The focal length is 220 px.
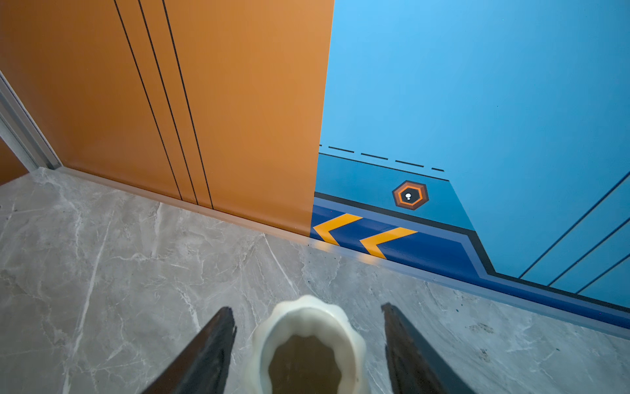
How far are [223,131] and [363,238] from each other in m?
0.28

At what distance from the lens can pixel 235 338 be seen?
0.853ft

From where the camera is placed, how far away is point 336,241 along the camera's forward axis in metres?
0.40

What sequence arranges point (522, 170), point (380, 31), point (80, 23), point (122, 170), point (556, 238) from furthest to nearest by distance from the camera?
point (122, 170) > point (80, 23) > point (556, 238) > point (522, 170) > point (380, 31)

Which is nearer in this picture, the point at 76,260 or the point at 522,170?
the point at 522,170

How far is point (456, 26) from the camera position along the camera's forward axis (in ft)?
0.67

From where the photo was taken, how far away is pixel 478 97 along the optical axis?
0.23 metres

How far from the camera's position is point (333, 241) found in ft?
1.32

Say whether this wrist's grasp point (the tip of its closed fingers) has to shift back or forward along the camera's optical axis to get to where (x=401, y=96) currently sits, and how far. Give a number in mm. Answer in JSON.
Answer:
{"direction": "forward", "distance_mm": 152}

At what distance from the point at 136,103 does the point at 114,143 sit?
12.6cm

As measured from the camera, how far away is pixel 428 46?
21.6 cm

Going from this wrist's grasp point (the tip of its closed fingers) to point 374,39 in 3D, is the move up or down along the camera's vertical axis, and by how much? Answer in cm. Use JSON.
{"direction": "up", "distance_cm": 19.7}

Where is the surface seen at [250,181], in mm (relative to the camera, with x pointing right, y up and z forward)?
(-101, 19, 384)

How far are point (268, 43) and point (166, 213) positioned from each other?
323 mm

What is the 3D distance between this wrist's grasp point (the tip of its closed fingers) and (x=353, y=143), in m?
0.23

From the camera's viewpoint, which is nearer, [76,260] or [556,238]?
[556,238]

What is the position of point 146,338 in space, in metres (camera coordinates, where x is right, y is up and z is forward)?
(-0.187, -0.157, 0.255)

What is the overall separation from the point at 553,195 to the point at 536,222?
1.56 inches

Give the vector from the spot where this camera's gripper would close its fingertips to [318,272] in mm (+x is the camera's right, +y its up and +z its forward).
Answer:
(15, -61, 236)

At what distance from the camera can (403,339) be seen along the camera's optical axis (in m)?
0.08

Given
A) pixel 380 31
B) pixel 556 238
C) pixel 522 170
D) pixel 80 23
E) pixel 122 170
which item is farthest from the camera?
pixel 122 170

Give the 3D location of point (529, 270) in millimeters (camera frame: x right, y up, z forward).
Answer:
(320, -105, 318)

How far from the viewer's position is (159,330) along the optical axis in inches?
10.27

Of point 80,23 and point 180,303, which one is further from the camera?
point 80,23

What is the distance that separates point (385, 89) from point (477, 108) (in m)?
0.10

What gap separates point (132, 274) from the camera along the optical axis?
1.021ft

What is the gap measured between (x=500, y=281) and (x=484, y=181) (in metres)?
0.18
